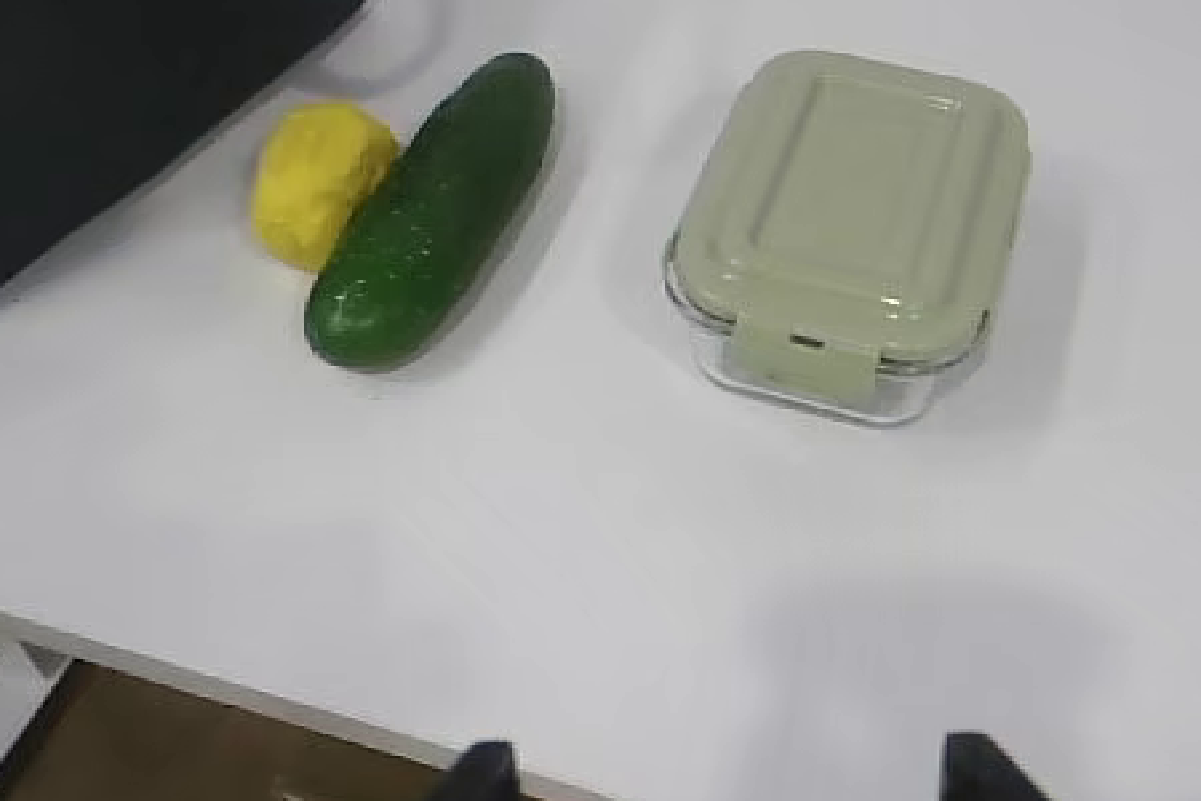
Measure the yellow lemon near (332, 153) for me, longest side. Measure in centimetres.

about 6.2 cm

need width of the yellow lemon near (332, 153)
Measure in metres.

about 0.037 m

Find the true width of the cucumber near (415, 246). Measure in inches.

about 1.7 in

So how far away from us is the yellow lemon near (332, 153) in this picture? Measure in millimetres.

about 464 mm

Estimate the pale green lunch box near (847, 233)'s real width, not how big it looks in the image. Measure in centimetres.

about 10.7 cm

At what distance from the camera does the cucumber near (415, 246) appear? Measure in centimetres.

about 44.4 cm

